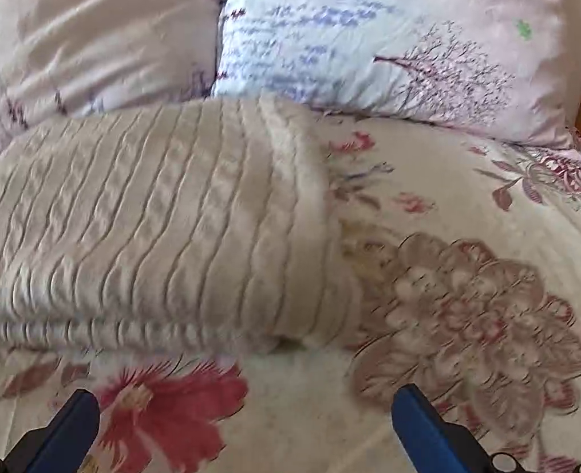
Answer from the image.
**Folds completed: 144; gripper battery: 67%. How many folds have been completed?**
144 folds have been completed.

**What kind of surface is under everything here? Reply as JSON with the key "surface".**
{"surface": "a bed or couch with a floral cover"}

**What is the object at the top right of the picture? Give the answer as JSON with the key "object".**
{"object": "pillow"}

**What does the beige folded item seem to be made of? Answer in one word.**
Knit

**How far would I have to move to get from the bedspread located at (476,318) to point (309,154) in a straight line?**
0.119 m.

